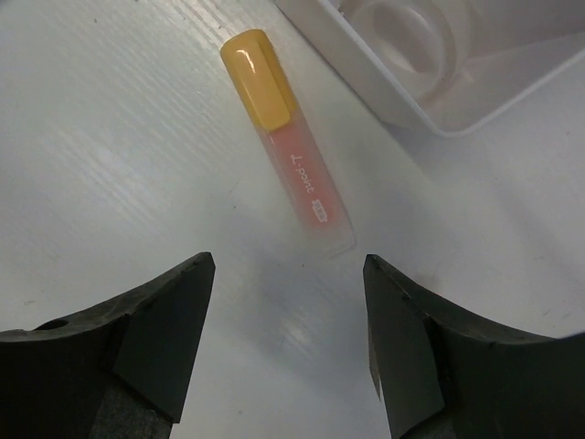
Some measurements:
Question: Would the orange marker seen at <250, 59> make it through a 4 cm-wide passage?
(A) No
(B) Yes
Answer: B

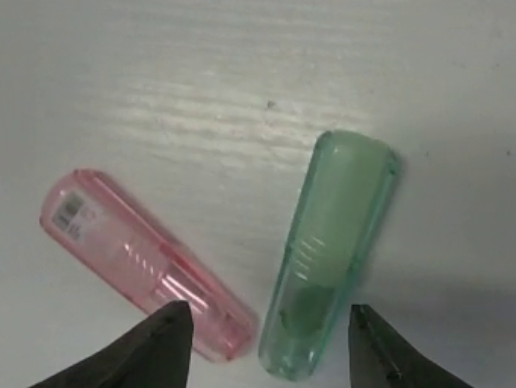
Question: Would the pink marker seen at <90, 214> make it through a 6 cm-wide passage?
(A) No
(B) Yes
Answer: B

